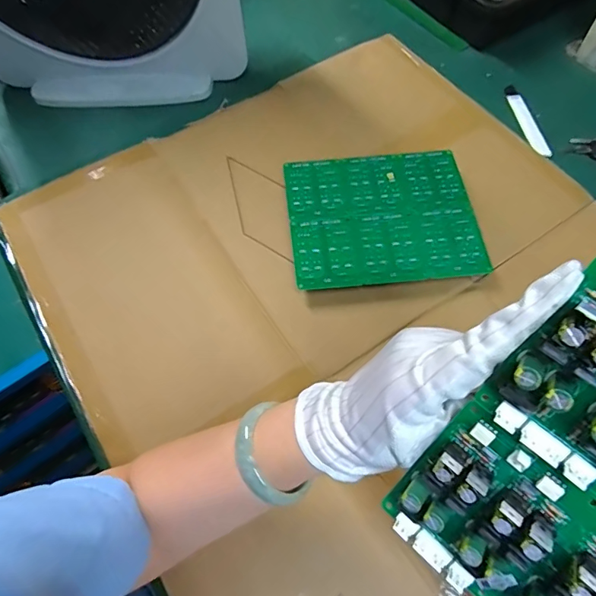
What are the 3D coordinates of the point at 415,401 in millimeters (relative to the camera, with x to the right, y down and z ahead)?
(58, 51, 219)

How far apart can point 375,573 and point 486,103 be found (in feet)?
1.98

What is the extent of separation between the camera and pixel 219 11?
572 millimetres

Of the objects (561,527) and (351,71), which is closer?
(561,527)

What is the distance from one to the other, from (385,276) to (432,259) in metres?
0.06

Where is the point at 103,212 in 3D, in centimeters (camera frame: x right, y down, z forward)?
(-23.1, -10.1, 53.0)

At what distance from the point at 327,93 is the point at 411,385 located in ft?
1.69

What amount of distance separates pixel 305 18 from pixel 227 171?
353 mm

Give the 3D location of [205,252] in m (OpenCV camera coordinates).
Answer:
(-0.106, -0.052, 0.515)

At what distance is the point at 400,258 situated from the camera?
48.1 cm

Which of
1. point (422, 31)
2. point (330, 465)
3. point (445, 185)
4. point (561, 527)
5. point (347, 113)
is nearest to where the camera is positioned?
point (561, 527)

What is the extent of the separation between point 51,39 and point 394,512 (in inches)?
26.55

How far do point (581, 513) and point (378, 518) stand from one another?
0.687ft

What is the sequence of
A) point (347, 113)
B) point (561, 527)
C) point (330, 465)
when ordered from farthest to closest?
point (347, 113), point (330, 465), point (561, 527)

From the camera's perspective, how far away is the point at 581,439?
196 mm

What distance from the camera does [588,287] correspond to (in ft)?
0.61

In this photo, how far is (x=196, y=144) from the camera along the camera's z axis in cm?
58.2

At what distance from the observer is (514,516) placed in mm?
202

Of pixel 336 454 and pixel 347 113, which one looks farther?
pixel 347 113

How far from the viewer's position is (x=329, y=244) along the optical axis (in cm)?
49.0

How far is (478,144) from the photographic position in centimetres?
57.9

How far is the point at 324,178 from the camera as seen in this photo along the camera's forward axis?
1.739 feet

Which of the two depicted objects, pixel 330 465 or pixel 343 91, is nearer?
pixel 330 465
